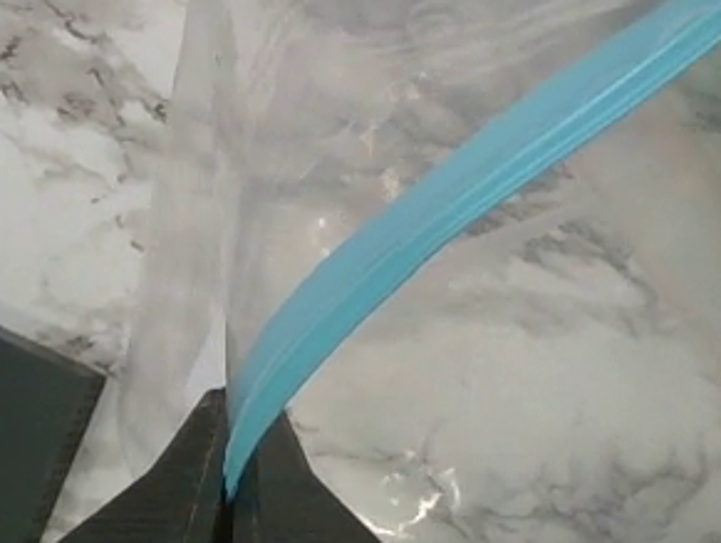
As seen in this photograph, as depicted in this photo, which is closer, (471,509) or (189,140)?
(471,509)

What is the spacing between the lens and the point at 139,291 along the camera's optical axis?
1.228 ft

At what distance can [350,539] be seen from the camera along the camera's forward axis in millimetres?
88

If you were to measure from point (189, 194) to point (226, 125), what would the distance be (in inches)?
1.23

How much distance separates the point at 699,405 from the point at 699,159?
86mm

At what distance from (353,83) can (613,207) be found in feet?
0.337

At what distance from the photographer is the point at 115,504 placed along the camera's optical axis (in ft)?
0.319

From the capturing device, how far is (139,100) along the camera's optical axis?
1.256ft

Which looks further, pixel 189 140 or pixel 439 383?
pixel 189 140

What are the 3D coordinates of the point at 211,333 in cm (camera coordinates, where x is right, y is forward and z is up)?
(-5.6, 36.4, -2.3)

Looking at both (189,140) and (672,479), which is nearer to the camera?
(672,479)

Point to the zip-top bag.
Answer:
(528, 179)

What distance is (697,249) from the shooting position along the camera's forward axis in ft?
1.140

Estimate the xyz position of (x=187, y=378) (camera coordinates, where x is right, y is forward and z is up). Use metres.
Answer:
(-0.066, 0.365, -0.040)

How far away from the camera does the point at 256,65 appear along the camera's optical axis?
36.0 centimetres

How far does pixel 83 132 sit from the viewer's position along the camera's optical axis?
0.385 metres

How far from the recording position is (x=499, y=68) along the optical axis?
0.342m

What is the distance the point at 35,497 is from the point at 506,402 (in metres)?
0.175
